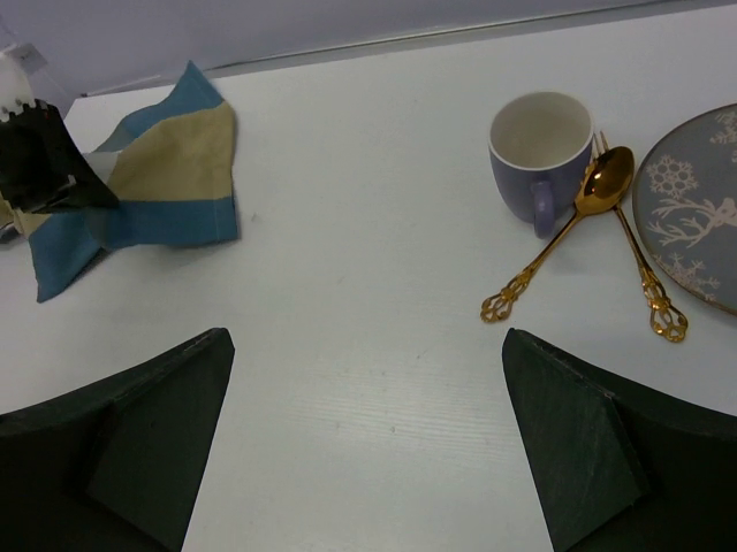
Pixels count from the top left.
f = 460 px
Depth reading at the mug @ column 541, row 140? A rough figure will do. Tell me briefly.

Maybe 40 centimetres.

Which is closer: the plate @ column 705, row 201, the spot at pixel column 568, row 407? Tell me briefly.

The closer one is the spot at pixel column 568, row 407.

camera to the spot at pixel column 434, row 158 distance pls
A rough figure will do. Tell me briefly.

Close to 51 centimetres.

